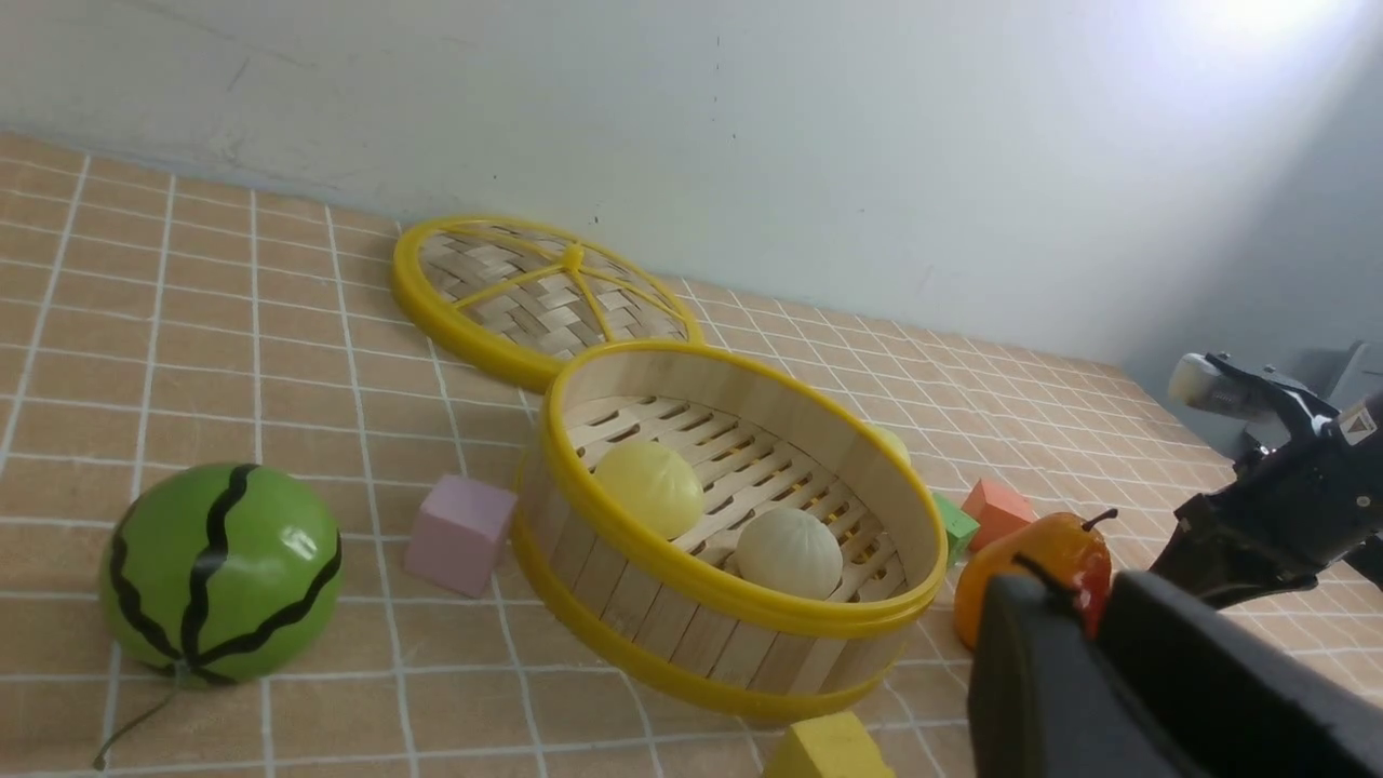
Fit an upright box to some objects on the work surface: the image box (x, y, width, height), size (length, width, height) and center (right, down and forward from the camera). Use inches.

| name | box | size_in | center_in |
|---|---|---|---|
| green striped watermelon toy | [99, 464, 244, 221] | [2.6, 2.0, 2.8] | [-6.3, 2.8, 13.1] |

